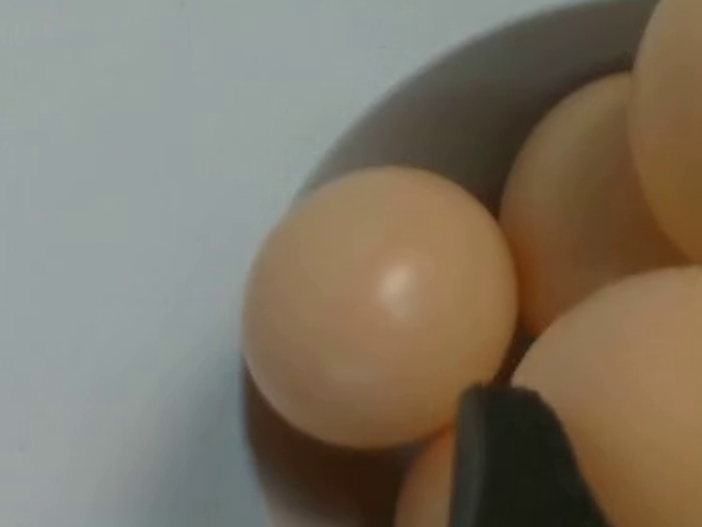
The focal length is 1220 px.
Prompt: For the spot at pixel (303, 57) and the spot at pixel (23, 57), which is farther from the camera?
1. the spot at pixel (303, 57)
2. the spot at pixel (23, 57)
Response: 2. the spot at pixel (23, 57)

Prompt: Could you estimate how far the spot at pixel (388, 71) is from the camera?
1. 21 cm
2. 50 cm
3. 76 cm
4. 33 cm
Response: 4. 33 cm

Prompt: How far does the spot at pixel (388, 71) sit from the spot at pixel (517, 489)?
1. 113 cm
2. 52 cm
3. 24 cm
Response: 3. 24 cm

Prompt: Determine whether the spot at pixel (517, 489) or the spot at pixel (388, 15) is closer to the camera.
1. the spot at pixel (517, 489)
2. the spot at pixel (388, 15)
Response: 1. the spot at pixel (517, 489)

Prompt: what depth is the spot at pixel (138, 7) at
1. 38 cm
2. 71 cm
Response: 1. 38 cm

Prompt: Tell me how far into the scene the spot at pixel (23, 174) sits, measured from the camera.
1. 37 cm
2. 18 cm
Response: 1. 37 cm

